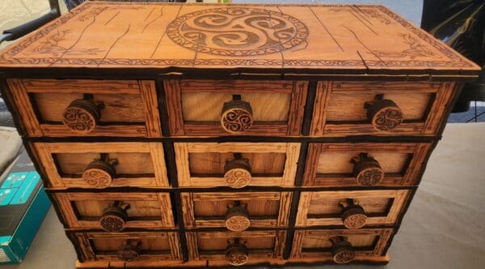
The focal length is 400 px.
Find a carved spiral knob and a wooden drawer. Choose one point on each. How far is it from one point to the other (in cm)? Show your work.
Carved spiral knob: pixel (82, 116), depth ≈ 30.1 cm
Wooden drawer: pixel (88, 107), depth ≈ 29.9 cm
Gap across the image ≈ 0.9 cm
Depth gap = 30.1 − 29.9 = 0.2 cm
Total distance = √(gap across the image² + depth gap²) = √(0.9² + 0.2²) = 0.9 cm
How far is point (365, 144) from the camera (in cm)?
34.0
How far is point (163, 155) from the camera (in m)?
0.338
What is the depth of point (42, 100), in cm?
31.1
